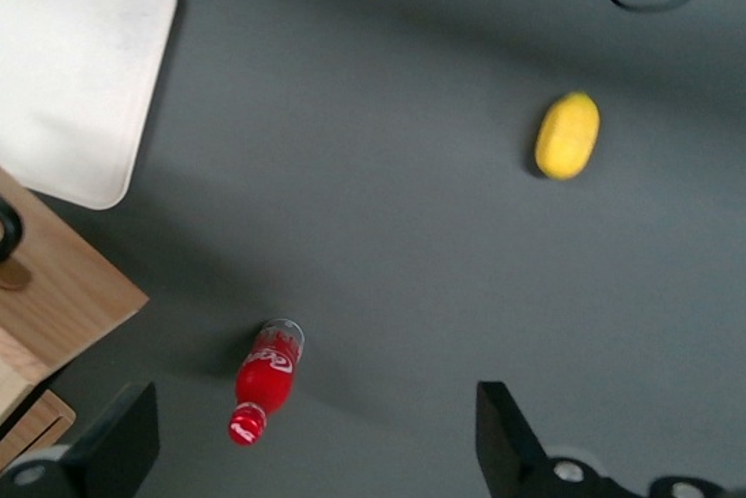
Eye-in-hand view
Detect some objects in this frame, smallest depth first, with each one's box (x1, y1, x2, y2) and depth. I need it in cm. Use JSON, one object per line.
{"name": "red soda bottle", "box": [228, 319, 305, 446], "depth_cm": 49.6}
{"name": "yellow lemon", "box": [534, 92, 601, 181], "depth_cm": 53.5}

